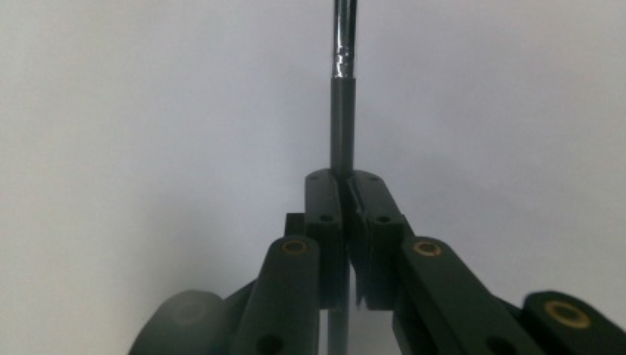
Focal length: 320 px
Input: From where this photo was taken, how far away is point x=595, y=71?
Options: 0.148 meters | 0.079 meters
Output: 0.148 meters
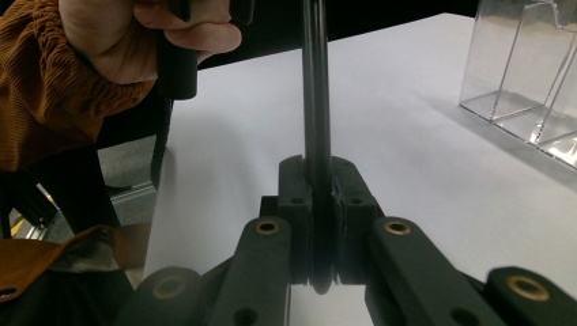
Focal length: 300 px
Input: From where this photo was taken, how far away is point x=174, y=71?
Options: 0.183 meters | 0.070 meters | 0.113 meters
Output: 0.183 meters
